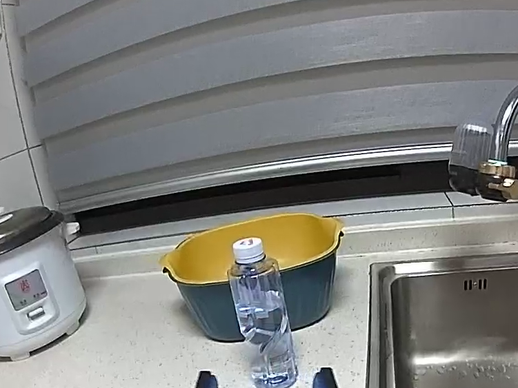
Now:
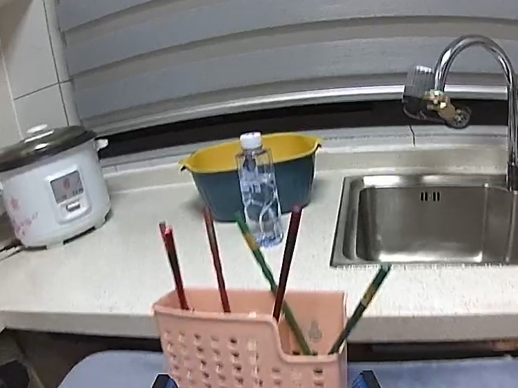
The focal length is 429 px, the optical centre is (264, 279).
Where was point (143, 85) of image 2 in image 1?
[123, 151]
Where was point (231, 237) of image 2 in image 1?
[229, 370]
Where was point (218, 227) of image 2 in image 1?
[212, 349]
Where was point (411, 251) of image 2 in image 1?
[451, 350]
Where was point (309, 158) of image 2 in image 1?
[328, 257]
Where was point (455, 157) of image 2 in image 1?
[503, 231]
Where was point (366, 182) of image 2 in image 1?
[398, 271]
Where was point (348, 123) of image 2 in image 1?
[372, 191]
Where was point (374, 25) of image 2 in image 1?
[402, 68]
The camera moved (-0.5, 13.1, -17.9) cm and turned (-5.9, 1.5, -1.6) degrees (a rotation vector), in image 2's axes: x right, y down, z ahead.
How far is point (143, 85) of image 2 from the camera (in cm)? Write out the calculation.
Match in image 1: (123, 151)
Lens distortion: too large to triangulate
Depth ≈ 102.6 cm
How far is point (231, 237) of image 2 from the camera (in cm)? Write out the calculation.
Match in image 1: (229, 370)
Lens distortion: small
With the camera's turn undone = (229, 370) rotated by (5.9, -1.5, 1.6) degrees = (216, 324)
Disparity in y = 324 - 237 = 87 px
Pixels from centre = 324 - 279 = 45 px
Depth = (focal length · move down - pixels from centre · move ahead) / disparity = (429 · 13.1 - 45 · (-17.9)) / 87 = (5619.9 - (-805.5)) / 87 = 6425.4 / 87 = 73.9 cm
